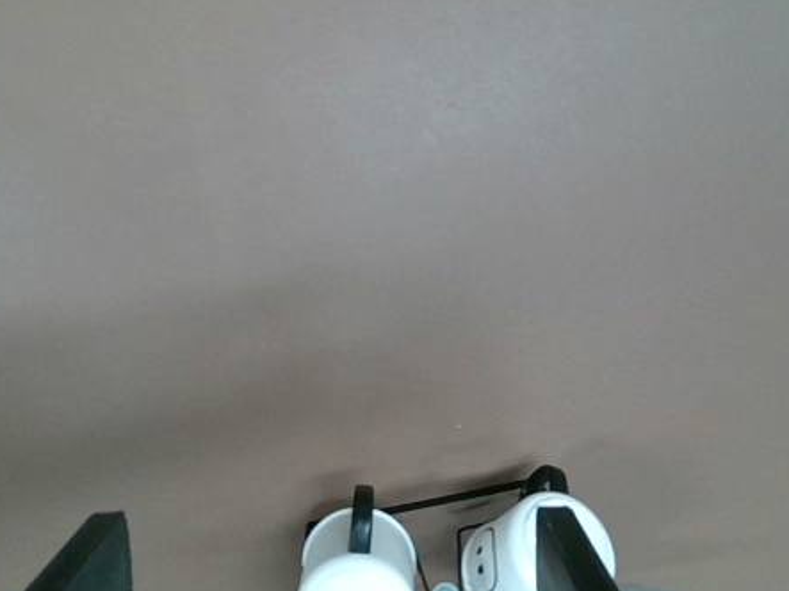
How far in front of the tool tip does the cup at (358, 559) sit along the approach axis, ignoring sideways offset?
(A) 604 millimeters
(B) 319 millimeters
(B)
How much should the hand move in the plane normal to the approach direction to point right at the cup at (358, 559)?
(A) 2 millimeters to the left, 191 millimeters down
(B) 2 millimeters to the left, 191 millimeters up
(A)
